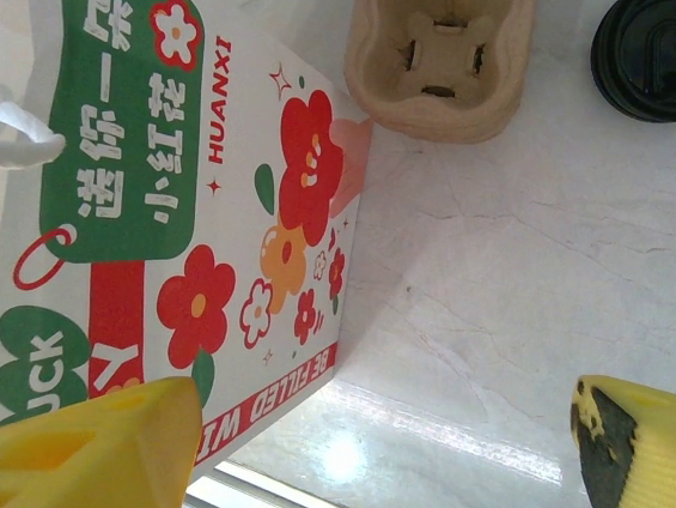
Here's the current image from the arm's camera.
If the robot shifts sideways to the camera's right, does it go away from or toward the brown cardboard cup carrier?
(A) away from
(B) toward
B
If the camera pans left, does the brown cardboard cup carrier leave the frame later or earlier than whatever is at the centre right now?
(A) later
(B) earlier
B
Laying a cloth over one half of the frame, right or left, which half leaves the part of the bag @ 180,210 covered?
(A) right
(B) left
B
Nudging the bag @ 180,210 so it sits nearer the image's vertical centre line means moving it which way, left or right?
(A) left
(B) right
B
